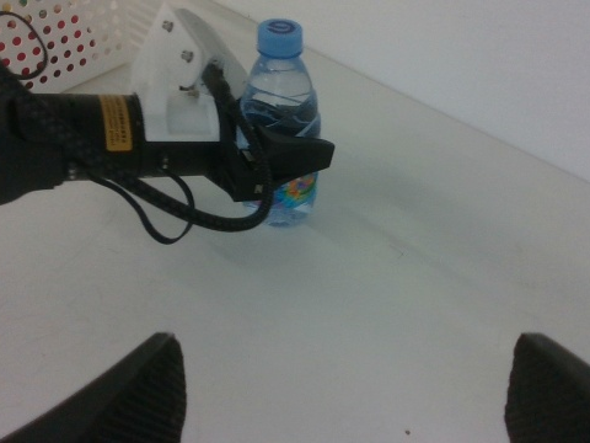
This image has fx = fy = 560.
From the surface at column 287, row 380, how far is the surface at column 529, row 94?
36.6 cm.

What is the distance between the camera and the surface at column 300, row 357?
40.7 cm.

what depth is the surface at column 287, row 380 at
39.3 cm.

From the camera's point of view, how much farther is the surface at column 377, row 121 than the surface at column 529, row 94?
8.5 cm.

